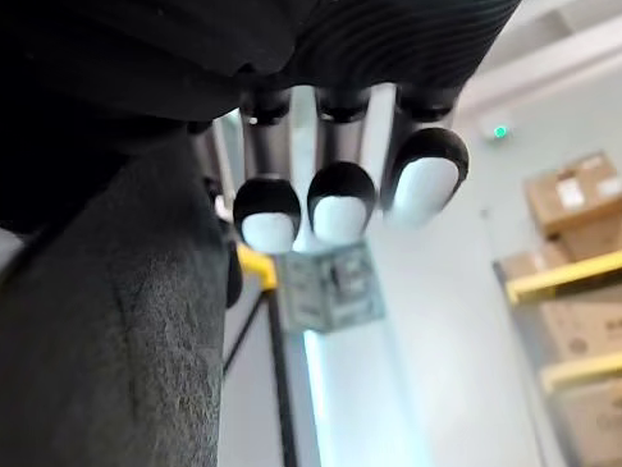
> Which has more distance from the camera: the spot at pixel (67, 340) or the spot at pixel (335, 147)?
The spot at pixel (335, 147).
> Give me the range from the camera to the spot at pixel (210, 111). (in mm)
About 68 millimeters.
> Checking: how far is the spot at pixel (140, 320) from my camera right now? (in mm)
About 65 millimeters.
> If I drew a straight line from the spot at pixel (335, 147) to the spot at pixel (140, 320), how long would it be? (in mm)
About 69 millimeters.
